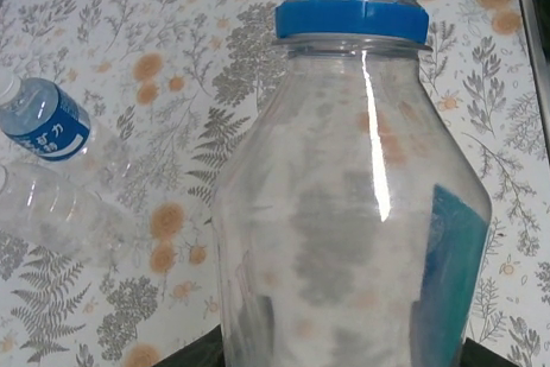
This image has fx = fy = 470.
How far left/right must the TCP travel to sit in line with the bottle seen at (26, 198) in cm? left: 25.5 cm
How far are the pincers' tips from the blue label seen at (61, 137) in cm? 39.8 cm
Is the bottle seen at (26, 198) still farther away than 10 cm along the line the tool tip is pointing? yes
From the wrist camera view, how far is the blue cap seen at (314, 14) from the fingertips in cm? 9.1 cm
